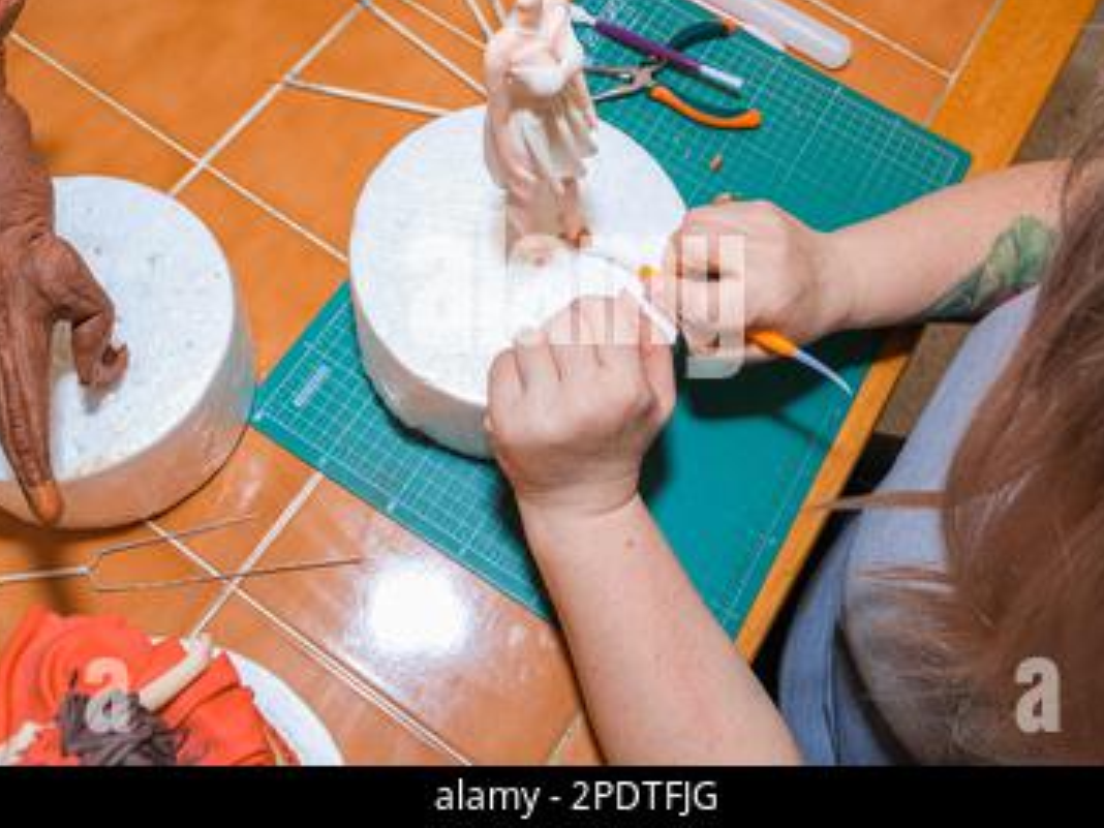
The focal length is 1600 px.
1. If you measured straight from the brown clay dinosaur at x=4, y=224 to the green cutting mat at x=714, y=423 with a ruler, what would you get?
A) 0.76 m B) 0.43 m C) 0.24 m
B
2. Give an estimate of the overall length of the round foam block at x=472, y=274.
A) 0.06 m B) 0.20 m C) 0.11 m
B
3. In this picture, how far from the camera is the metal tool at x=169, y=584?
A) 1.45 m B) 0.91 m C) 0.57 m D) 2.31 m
B
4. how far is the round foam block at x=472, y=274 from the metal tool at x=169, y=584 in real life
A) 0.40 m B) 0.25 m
B
